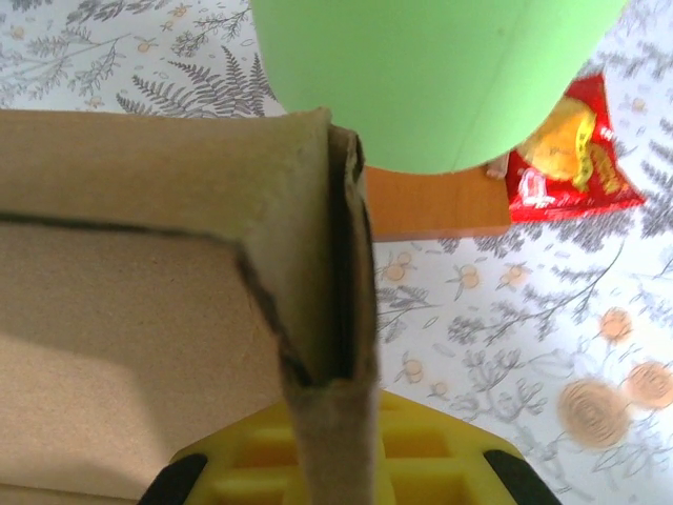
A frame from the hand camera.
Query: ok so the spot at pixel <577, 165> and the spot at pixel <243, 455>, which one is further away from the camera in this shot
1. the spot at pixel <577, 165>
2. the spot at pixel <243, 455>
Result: 1
